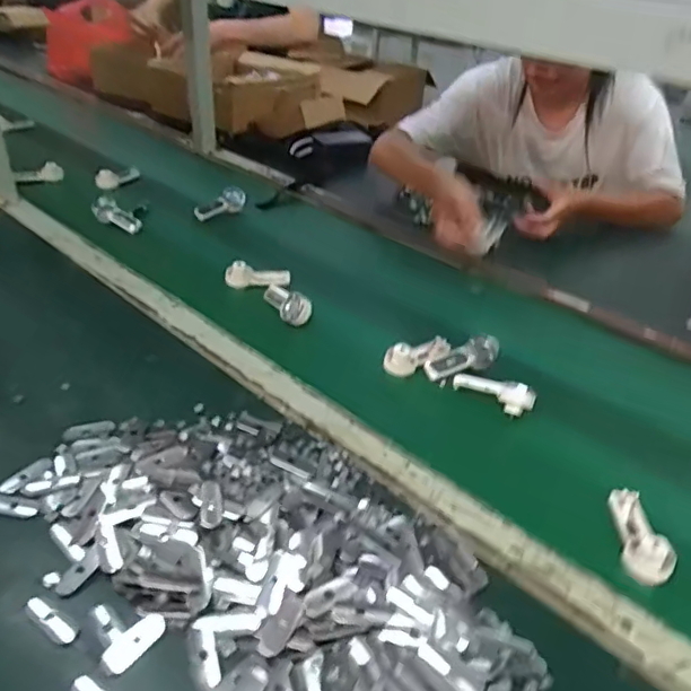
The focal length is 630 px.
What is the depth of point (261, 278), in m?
0.943
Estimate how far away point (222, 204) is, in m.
1.157
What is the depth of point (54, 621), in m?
0.498
